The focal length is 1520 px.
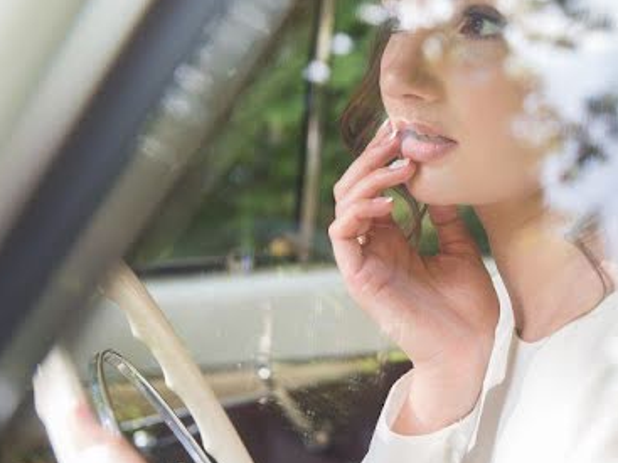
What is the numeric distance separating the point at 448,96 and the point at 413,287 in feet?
0.47

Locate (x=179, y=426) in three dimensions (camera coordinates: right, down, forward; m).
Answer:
(-0.09, 0.14, 1.10)

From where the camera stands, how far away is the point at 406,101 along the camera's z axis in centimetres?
103

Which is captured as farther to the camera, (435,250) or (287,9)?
(435,250)

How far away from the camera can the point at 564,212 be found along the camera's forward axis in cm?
103

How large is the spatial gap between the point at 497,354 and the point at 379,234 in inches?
4.9

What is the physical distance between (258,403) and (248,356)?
0.13 feet

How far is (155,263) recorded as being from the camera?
0.99 m

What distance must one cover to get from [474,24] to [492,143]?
82 mm

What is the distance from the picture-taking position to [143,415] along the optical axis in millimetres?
1054

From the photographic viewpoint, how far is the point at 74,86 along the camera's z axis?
84 cm

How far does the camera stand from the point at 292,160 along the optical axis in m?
1.01

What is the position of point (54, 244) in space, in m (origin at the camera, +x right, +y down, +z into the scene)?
(-0.14, 0.01, 0.86)

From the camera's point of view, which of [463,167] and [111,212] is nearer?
[111,212]

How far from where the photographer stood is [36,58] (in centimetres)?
82

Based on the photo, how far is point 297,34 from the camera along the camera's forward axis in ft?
3.08

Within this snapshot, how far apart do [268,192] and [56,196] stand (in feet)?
0.64

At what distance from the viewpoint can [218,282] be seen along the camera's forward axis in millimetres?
1156

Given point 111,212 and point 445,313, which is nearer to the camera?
point 111,212

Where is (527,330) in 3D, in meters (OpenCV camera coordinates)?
(0.16, 0.07, 1.08)

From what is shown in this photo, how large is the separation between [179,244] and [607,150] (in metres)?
0.28
